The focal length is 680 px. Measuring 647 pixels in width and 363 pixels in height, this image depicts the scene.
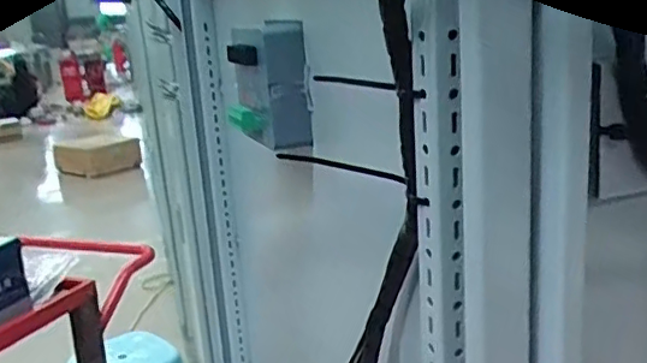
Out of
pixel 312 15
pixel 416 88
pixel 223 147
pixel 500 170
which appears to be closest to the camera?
pixel 500 170

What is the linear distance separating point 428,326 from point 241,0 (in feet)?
1.405

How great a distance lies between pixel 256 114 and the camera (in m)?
0.527

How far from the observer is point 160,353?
186.9cm

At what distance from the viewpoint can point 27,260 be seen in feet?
3.524

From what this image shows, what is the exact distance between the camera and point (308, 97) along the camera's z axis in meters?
0.502

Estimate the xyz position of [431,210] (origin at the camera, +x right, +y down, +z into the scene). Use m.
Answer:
(0.050, 0.014, 0.315)

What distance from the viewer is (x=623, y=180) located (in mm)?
294

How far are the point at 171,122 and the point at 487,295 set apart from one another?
194.5 centimetres

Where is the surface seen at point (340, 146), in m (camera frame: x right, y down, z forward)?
(0.013, -0.027, 0.519)

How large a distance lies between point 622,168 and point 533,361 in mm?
92

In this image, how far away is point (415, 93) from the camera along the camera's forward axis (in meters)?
0.308

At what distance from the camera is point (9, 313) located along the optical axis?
0.998 m

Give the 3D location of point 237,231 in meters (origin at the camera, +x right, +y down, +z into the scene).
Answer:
(-0.100, 0.058, 0.795)

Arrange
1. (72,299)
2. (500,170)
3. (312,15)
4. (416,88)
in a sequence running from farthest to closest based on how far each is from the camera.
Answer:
(72,299)
(312,15)
(416,88)
(500,170)

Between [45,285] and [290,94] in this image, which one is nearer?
[290,94]

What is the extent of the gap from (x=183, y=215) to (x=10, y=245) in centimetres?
110.2

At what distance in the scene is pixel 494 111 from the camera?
26.0 centimetres

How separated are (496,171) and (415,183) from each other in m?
0.060

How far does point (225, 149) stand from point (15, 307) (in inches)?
18.49

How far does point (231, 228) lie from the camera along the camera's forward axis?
789 mm

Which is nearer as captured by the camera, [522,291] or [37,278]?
[522,291]
